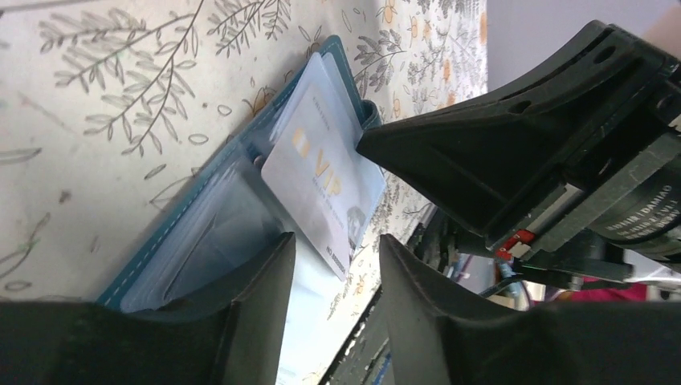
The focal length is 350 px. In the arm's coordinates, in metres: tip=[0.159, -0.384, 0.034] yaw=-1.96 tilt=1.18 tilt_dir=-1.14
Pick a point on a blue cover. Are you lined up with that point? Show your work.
Blue cover: pixel (258, 128)
Going straight down, the gripper lands at: (315, 236)
Gap right in the picture ≈ -0.023 m
Gap up in the picture ≈ 0.047 m
Picture right, in the arm's axes = (cos(yaw), sin(yaw)) = (cos(-1.96), sin(-1.96)) = (-0.379, -0.925)
Picture up, in the arm's axes = (-sin(yaw), cos(yaw)) = (0.925, -0.379)
Move = gap right × picture right + gap up × picture up = -0.023 × (-0.379, -0.925) + 0.047 × (0.925, -0.379) = (0.052, 0.003) m
Target = tip + move = (0.159, -0.384) + (0.052, 0.003) = (0.211, -0.381) m
Length of the move = √(0.052² + 0.003²) = 0.052 m
Lined up (within 0.02 m)? 0.052 ≥ 0.02, so no
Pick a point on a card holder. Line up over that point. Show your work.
Card holder: pixel (233, 232)
Going straight down, the gripper lands at: (315, 236)
Gap right in the picture ≈ -0.037 m
Gap up in the picture ≈ 0.008 m
Picture right, in the arm's axes = (cos(yaw), sin(yaw)) = (cos(-1.96), sin(-1.96)) = (-0.379, -0.925)
Picture up, in the arm's axes = (-sin(yaw), cos(yaw)) = (0.925, -0.379)
Move = gap right × picture right + gap up × picture up = -0.037 × (-0.379, -0.925) + 0.008 × (0.925, -0.379) = (0.021, 0.031) m
Target = tip + move = (0.159, -0.384) + (0.021, 0.031) = (0.180, -0.353) m
Length of the move = √(0.021² + 0.031²) = 0.037 m
Lined up before the move (within 0.02 m)? 0.037 ≥ 0.02, so no
